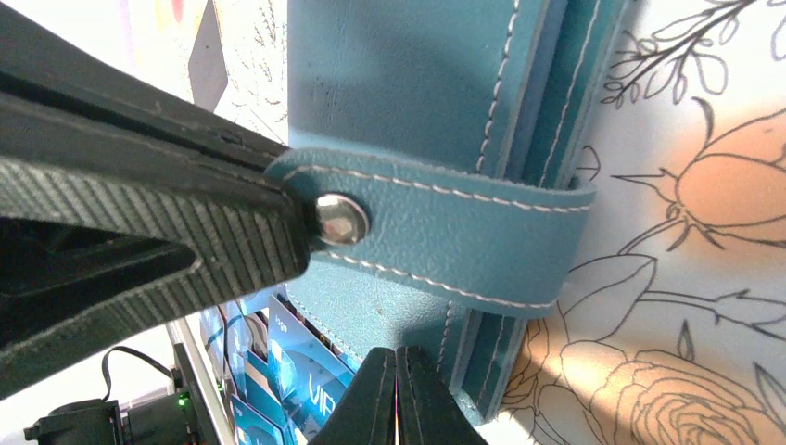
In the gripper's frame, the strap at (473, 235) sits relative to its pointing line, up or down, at 1.8 inches up.
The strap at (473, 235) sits 2.3 inches from the camera.
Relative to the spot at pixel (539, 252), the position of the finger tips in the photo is lower.
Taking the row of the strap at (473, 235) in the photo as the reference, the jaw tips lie below it.
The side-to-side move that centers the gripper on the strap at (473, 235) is 0.4 inches right.
